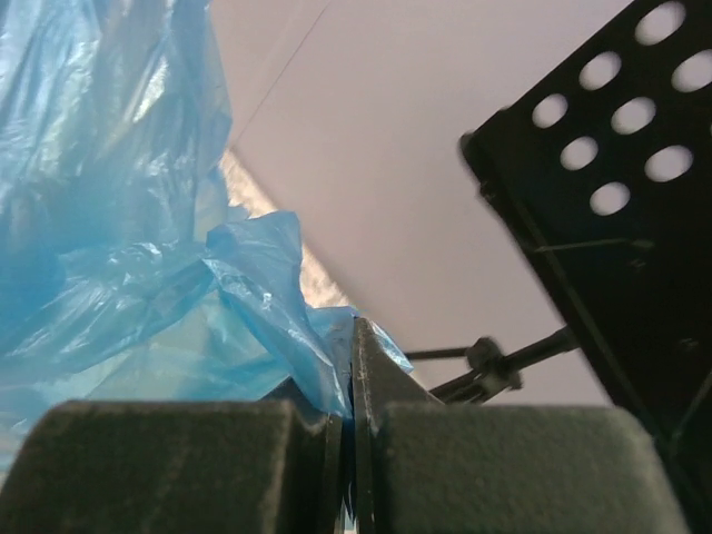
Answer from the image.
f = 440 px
**Question:** Measure the surface at column 550, row 215 to the surface at column 272, row 201, straight line.
**Answer:** 57.5 cm

**Question:** Tell me the distance from the viewpoint to the surface at column 532, row 247.
**Answer:** 36.2 cm

**Question:** Ranking the surface at column 670, row 66 and the surface at column 309, row 161 by distance from the camera, which comes out farther?
**Answer:** The surface at column 309, row 161

**Question:** How far apart are the surface at column 670, row 66 and the surface at column 532, row 247 in real space, point to point?
**Answer:** 15.5 cm

**Question:** Please tell me the depth of the surface at column 243, row 87 as seen from the camera.
**Answer:** 75.9 cm

**Question:** distance camera the surface at column 569, row 312
**Answer:** 35.0 cm

**Question:** The surface at column 272, row 201 or the surface at column 550, row 215, farther from camera?
**Answer:** The surface at column 272, row 201

**Question:** I'm wondering how far the surface at column 243, row 87 is from the surface at column 569, row 312.
**Answer:** 65.6 cm

